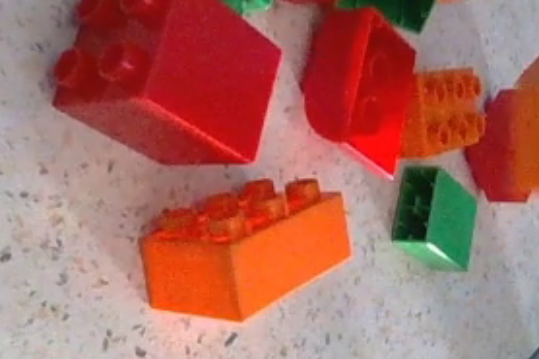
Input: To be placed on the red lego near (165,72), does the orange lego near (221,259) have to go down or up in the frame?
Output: Up
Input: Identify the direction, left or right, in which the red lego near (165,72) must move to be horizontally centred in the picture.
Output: Right
